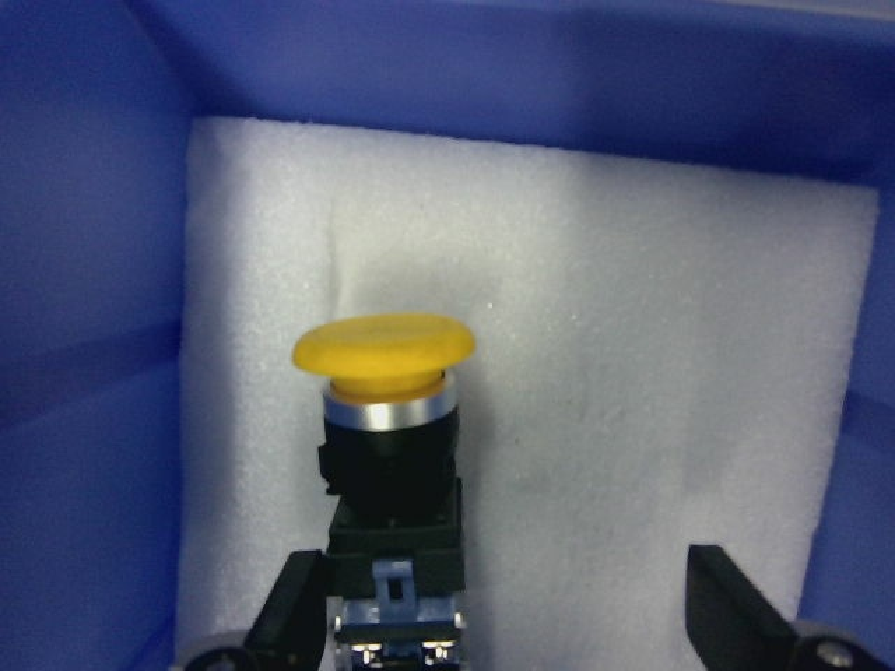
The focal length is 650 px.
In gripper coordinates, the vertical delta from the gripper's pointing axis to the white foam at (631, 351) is 53 mm up.
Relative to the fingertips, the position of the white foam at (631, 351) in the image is higher.
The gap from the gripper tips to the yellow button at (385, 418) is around 57 mm.
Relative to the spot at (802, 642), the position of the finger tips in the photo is higher.
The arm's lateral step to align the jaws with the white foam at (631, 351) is 33 mm to the right.
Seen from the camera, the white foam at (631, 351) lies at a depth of 165 mm.
